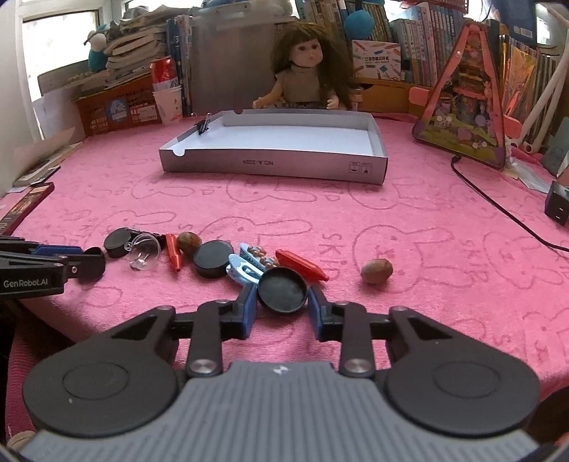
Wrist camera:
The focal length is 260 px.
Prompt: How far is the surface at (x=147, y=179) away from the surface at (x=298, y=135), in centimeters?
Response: ~26 cm

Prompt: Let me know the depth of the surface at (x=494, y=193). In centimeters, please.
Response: ~28 cm

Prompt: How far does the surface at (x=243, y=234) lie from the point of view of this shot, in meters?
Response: ~0.24 m

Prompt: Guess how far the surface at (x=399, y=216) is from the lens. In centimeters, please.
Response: ~25 cm

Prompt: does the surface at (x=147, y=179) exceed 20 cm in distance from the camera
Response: yes

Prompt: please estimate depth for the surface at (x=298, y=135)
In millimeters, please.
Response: ~444 mm

